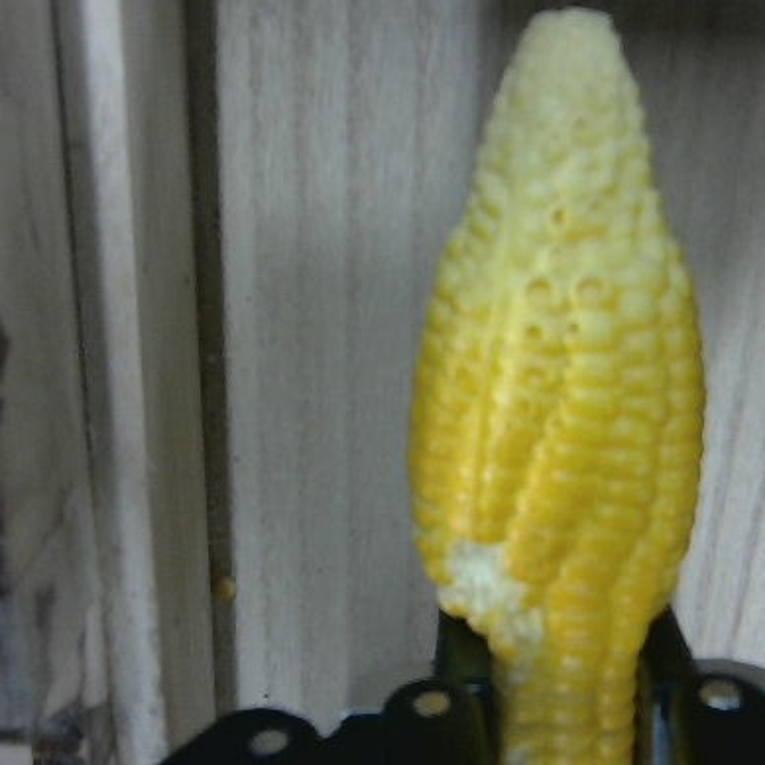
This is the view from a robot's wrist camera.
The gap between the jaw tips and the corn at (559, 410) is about 61 mm.
